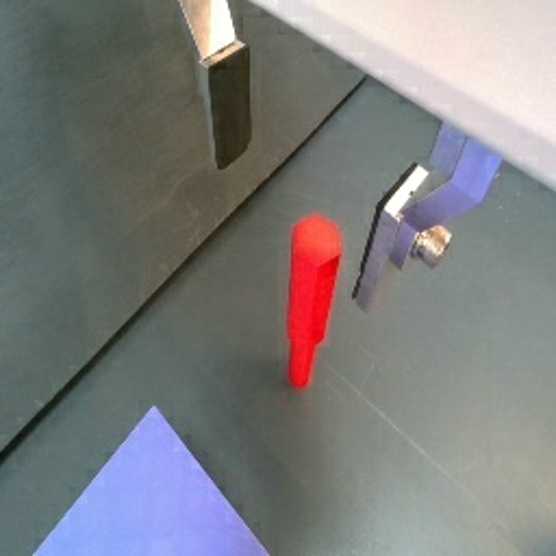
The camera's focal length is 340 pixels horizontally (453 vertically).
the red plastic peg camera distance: 14.2cm
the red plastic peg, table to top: 10.2cm
